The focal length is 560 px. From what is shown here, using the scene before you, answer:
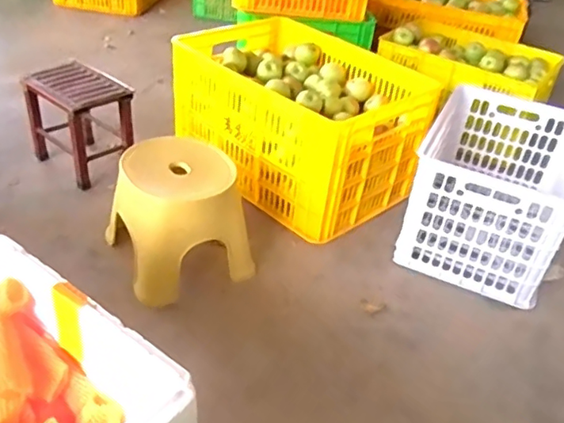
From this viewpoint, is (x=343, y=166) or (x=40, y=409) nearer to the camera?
(x=40, y=409)

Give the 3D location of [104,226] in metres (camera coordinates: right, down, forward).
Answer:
(-0.408, 0.036, 1.299)

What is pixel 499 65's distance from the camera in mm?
1840

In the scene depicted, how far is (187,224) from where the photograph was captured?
111.4 cm

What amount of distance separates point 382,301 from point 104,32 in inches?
69.17

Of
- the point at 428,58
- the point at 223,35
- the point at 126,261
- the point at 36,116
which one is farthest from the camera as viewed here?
the point at 428,58

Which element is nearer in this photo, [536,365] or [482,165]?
[536,365]

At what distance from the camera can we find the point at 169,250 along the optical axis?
44.31 inches

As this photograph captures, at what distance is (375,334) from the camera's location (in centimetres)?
113.6

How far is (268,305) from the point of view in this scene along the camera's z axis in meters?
1.168

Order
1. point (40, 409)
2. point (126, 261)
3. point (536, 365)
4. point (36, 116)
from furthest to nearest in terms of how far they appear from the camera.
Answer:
point (36, 116) → point (126, 261) → point (536, 365) → point (40, 409)

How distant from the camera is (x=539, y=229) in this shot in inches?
45.37

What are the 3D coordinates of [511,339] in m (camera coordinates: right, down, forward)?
(0.466, 0.260, 1.146)

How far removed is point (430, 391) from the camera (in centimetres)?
101.7

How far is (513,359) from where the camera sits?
3.597ft

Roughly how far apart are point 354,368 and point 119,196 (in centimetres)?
59.4

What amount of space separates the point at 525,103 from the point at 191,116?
0.897 m

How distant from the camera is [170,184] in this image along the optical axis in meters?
1.159

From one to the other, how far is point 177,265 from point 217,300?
115 millimetres

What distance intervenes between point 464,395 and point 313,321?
1.032 feet

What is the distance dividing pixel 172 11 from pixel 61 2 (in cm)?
50.3

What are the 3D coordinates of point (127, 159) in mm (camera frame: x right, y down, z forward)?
(-323, -108, 1179)
